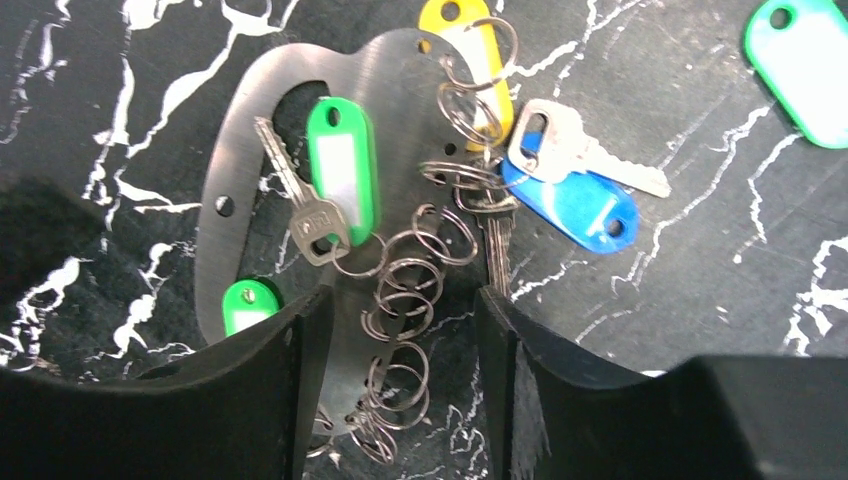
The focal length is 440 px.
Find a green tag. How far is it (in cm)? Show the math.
Location: (340, 130)
Endpoints: (335, 97), (352, 244)
Span in the image = sqrt((352 - 335)^2 + (244 - 97)^2) = 148 px
True span: about 4.8 cm
Depth = focal length * true span / span in the image = 440 * 4.8 / 148 = 14.3 cm
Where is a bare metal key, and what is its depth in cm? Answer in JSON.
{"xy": [316, 222], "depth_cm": 14.8}
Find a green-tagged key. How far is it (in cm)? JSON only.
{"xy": [248, 304], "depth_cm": 15.9}
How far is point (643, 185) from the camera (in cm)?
13.7
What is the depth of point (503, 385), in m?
0.10
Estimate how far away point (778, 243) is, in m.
0.14
